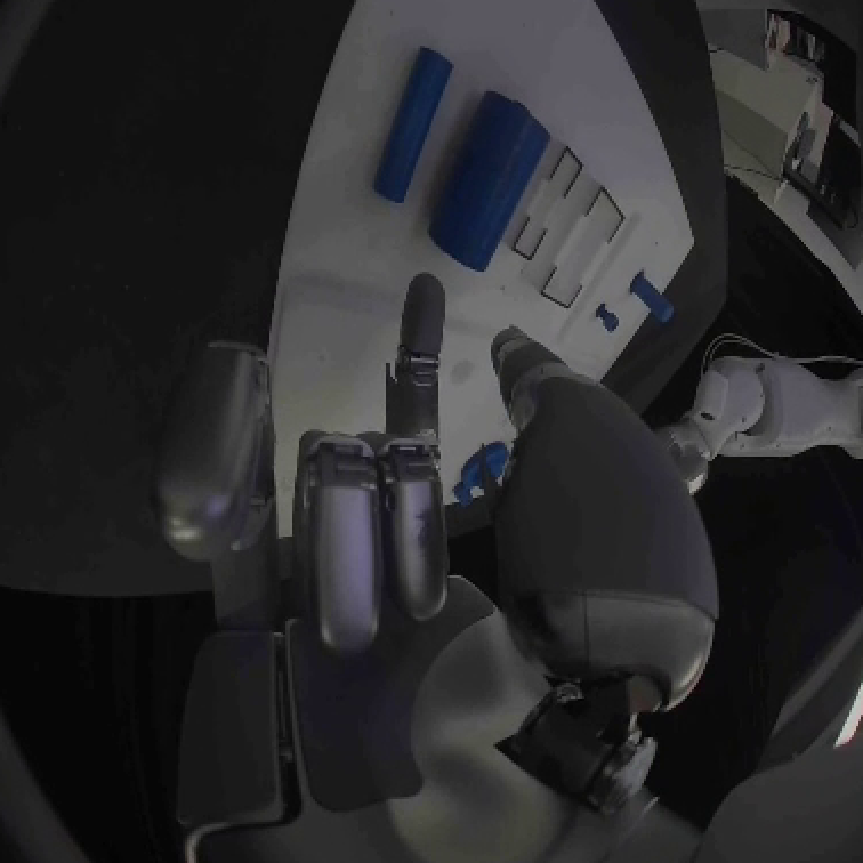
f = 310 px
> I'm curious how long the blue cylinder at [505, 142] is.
60 millimeters
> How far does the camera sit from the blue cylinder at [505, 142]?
106 millimeters
